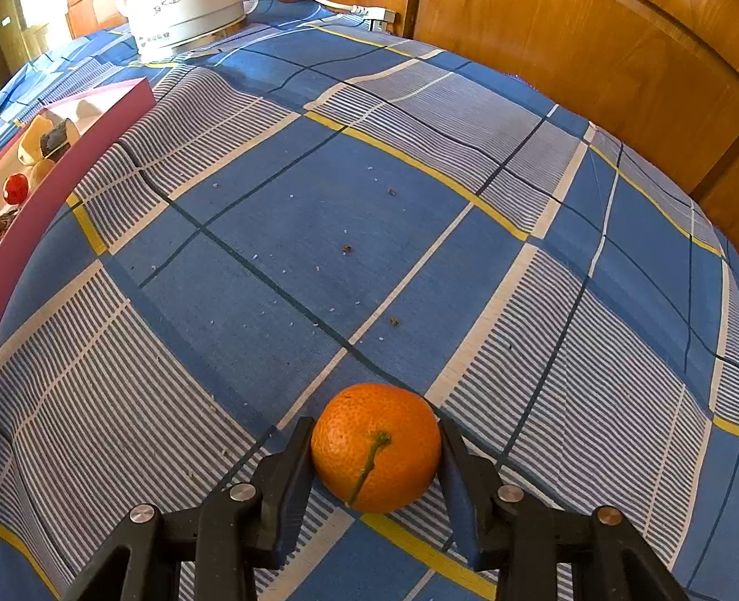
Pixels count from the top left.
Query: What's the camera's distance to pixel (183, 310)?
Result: Relative to the camera, pixel (183, 310) sits at a depth of 14 centimetres.
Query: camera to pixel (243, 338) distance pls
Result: In camera coordinates, pixel (243, 338) has a depth of 13 centimetres.
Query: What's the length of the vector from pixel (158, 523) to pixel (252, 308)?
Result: The estimated distance from pixel (252, 308) to pixel (158, 523) is 10 centimetres.
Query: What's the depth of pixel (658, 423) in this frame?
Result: The estimated depth of pixel (658, 423) from the camera is 13 centimetres.
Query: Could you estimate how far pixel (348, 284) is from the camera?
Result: The depth of pixel (348, 284) is 15 centimetres.
